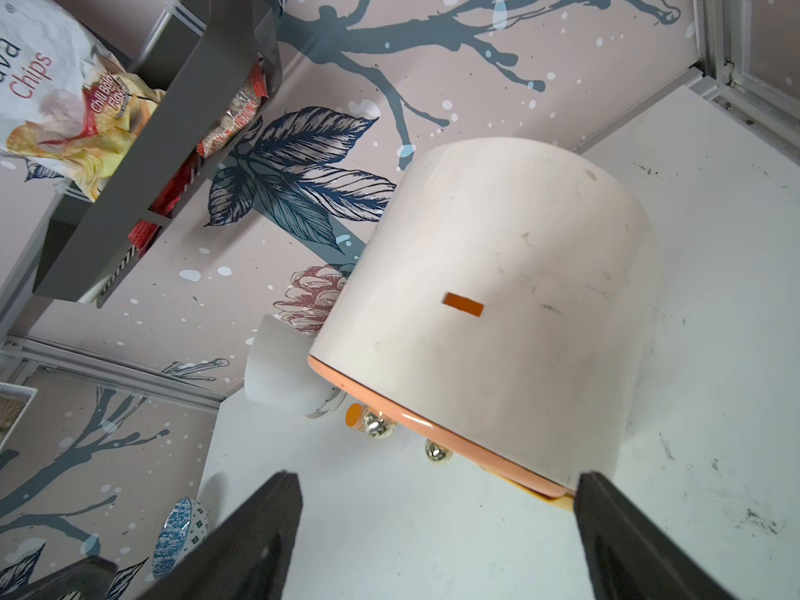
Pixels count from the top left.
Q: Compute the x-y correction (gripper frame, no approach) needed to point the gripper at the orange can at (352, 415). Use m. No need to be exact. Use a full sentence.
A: The sideways and vertical offset from the gripper's axis to the orange can at (352, 415) is 0.12 m left and 0.28 m down.
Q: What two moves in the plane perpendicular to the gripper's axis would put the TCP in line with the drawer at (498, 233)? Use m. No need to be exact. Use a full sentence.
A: The in-plane displacement from the gripper axis to the drawer at (498, 233) amounts to 0.03 m right and 0.03 m up.
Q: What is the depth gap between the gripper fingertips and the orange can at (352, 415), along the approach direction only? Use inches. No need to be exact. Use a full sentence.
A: The along-axis distance from the fingertips to the orange can at (352, 415) works out to 12 in.
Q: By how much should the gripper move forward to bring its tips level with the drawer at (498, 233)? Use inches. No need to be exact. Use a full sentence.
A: Only counting the approach direction, the drawer at (498, 233) is forward of the fingertip plane by 5 in.
